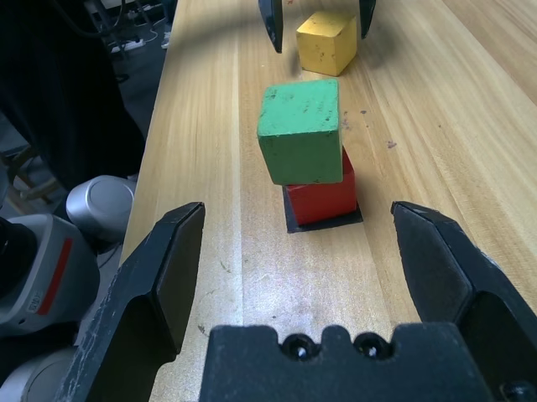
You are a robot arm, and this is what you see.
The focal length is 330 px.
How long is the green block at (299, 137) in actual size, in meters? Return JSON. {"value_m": 0.056}
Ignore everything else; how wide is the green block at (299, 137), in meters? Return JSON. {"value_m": 0.040}
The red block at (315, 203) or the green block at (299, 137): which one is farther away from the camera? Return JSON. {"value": "red block"}
